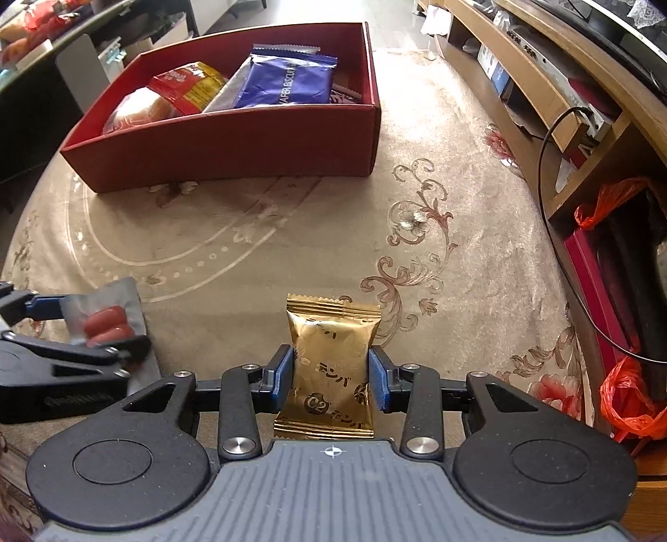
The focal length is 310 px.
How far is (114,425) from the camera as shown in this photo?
0.174 feet

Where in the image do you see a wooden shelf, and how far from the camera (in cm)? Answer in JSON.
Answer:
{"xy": [563, 96], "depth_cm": 26.3}

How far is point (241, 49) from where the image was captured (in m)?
0.27

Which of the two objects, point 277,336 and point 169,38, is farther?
point 169,38

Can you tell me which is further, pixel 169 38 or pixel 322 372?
pixel 169 38

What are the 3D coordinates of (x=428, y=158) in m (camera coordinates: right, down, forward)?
(0.082, -0.105, 0.243)

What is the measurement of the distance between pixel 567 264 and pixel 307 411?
0.44 m

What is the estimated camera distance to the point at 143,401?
7.1 cm

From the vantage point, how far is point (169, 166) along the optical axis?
21.8 cm

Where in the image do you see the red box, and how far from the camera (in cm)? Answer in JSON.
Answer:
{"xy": [234, 142], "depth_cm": 19.9}

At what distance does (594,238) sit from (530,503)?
0.46m

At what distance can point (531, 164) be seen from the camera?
45.6 centimetres

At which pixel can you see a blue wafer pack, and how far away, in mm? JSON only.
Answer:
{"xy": [288, 79], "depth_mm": 205}

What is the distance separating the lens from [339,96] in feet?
0.77

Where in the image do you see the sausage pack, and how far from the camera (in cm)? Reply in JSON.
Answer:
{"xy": [106, 323], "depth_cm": 16.8}

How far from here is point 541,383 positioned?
17.0 cm

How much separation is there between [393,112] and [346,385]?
257 millimetres

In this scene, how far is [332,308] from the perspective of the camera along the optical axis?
0.14m

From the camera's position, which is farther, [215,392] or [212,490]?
[215,392]

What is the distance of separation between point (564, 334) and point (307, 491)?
22.3 cm

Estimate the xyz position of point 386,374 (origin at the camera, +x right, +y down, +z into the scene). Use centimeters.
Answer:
(1.8, 3.1, 10.0)

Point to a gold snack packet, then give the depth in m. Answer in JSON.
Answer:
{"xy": [334, 355], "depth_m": 0.135}

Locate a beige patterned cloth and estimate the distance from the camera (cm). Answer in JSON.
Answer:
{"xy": [292, 234], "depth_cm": 21.6}
